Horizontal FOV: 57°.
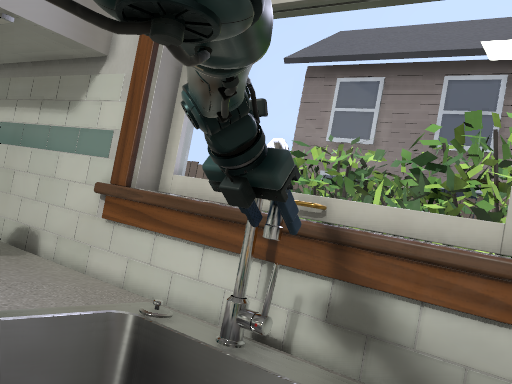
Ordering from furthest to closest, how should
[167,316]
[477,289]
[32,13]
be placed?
[32,13]
[167,316]
[477,289]

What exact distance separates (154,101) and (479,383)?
3.025 ft

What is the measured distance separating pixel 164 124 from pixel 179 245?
34.5cm

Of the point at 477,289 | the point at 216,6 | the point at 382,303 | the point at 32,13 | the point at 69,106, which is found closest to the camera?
the point at 216,6

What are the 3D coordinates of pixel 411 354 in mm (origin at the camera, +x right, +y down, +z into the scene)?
(244, 255, 746)

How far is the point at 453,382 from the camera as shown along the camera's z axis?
70.6cm

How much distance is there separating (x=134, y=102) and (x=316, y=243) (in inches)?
24.79

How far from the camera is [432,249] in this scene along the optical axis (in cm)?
72.3

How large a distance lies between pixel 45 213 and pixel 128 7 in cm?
132.1

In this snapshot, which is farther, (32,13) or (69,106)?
(69,106)

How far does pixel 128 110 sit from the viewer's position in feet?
3.98

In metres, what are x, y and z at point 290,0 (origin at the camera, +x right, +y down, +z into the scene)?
(0.078, -0.434, 1.077)

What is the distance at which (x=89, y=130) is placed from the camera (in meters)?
1.33

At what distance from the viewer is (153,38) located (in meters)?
0.22

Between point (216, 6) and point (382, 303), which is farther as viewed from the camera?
point (382, 303)

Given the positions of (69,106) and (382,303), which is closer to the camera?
(382,303)

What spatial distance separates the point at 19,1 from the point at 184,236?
0.68 meters

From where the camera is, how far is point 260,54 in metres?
0.32

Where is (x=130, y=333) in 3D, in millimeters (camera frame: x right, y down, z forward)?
(-241, 272, 914)

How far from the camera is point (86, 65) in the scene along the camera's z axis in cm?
138.7

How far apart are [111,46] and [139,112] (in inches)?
10.86

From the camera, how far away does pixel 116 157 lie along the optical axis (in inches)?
47.76

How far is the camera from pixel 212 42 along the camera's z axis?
0.915 feet
